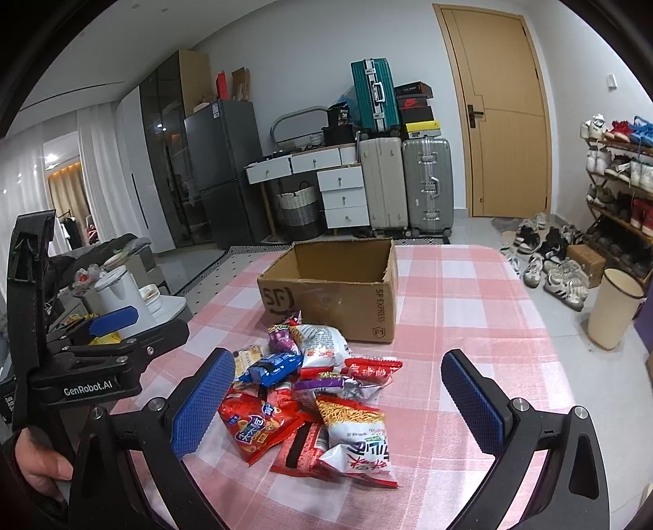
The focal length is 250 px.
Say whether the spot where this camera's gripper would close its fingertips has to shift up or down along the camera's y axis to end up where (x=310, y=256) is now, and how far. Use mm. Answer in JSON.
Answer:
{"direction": "up", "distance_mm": 89}

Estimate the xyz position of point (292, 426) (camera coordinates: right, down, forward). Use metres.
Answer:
(-0.049, 0.162, 0.244)

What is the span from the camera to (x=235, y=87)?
2193mm

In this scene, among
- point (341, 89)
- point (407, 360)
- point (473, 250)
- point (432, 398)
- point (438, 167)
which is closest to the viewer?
point (432, 398)

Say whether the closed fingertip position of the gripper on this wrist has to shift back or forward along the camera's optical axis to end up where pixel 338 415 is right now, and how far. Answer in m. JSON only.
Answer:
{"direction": "forward", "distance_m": 0.087}

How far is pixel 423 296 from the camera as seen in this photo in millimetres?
474

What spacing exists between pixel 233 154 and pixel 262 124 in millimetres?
634

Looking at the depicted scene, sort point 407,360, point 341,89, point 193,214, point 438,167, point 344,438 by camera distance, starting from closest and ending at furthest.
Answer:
point 344,438
point 407,360
point 438,167
point 341,89
point 193,214

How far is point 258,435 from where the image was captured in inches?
9.08

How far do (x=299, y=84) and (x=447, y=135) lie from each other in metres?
1.71

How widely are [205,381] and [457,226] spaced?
2.59 meters

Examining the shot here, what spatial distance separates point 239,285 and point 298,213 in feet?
6.01

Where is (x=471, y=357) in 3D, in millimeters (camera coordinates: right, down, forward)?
(198, 112, 317)

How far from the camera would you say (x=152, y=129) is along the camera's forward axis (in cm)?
234.6

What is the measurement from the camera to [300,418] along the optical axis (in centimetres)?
25.5

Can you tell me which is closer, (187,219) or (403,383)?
(403,383)

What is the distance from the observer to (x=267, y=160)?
2.23m

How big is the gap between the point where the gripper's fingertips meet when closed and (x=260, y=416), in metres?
0.18

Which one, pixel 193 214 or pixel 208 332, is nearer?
pixel 208 332

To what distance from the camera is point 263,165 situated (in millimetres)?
2234

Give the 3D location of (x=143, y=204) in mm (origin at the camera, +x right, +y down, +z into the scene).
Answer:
(-2964, -1189, 2882)

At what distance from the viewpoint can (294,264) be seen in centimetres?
52.5

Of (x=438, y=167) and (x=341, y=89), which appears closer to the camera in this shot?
(x=438, y=167)

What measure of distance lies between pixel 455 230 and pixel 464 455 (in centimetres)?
232.4

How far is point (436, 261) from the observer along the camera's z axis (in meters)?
0.59

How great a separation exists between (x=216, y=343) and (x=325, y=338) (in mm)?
252

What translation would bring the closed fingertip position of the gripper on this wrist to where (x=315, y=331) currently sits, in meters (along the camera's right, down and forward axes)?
(-0.030, 0.032, 0.208)
